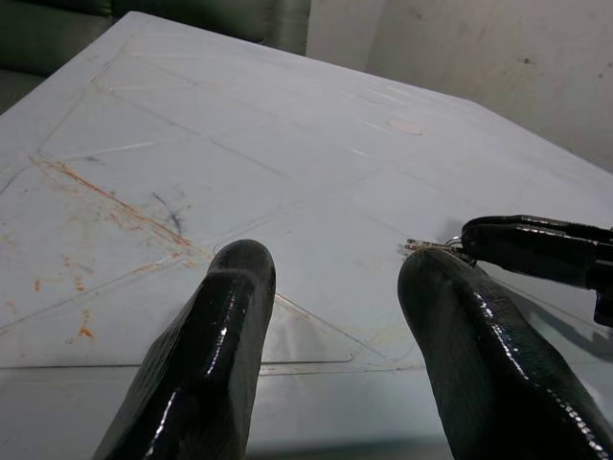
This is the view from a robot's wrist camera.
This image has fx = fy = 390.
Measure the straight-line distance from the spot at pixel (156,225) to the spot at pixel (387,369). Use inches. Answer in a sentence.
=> A string stretched from the spot at pixel (156,225) to the spot at pixel (387,369) would measure 5.2in.
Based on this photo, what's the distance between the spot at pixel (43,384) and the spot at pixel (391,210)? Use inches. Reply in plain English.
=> Straight-line distance, the spot at pixel (43,384) to the spot at pixel (391,210): 8.9in.
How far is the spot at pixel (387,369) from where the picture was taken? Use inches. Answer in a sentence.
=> The range from the camera to the spot at pixel (387,369) is 6.3in.
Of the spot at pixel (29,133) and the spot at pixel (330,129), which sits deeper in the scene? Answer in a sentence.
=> Of the spot at pixel (29,133) and the spot at pixel (330,129), the more remote from the camera is the spot at pixel (330,129).
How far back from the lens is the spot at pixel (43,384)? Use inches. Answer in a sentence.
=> As far as I can tell, the spot at pixel (43,384) is 4.7in from the camera.
